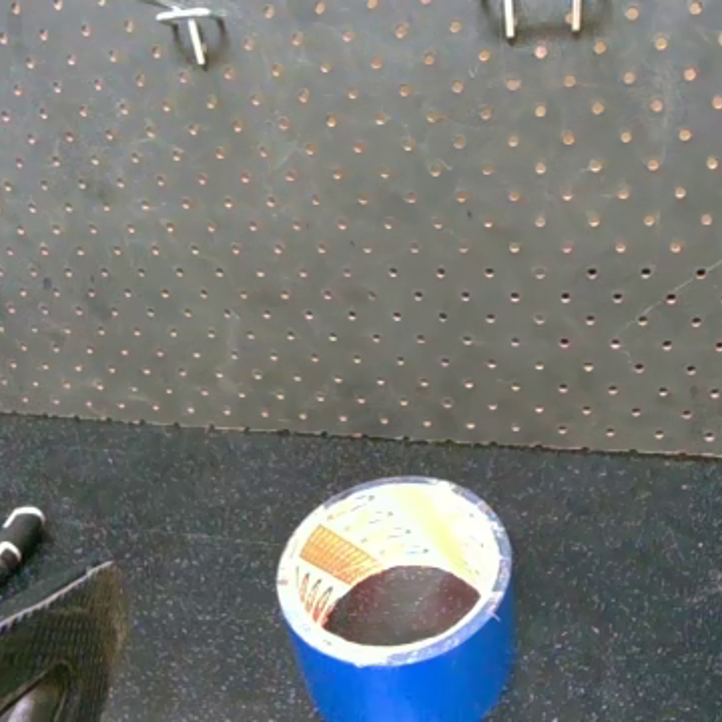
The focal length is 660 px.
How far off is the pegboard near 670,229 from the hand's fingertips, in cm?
26.2

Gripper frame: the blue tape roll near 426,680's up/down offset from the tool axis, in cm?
11.7 down

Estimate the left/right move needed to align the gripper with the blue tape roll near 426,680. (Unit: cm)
0.3 to the left

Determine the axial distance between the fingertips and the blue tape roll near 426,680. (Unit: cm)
6.6

